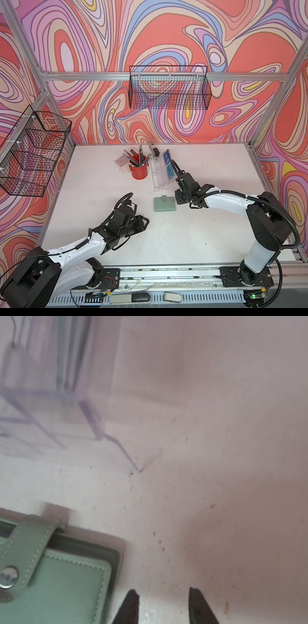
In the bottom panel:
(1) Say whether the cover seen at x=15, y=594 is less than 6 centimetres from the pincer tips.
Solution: no
